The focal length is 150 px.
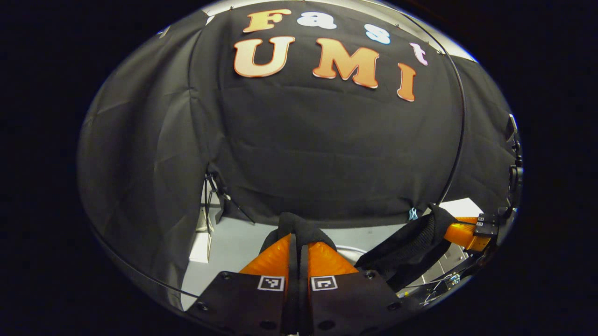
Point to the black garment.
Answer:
(410, 245)

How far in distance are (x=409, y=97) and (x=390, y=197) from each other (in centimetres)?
79.6

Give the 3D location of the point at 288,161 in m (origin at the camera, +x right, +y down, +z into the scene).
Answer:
(-0.056, -0.053, 0.785)

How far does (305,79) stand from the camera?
54.6cm

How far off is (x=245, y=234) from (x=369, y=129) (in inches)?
42.04

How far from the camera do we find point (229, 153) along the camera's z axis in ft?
2.611

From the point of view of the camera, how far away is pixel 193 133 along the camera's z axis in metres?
0.614

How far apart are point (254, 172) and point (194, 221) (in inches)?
20.79

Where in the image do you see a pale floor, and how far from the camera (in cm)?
(233, 242), 81.8 cm

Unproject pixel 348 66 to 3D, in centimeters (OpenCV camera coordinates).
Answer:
(22.8, -54.2, 49.8)

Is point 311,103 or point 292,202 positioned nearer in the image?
point 311,103

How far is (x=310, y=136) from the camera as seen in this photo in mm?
707

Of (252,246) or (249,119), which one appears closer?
(249,119)

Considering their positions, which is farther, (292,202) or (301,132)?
(292,202)

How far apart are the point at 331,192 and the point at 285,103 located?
634mm

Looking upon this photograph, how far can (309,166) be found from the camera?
2.634 ft

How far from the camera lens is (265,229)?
0.978 metres

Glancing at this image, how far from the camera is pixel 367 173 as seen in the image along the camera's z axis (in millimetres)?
835

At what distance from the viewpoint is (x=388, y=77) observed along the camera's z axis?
0.519m
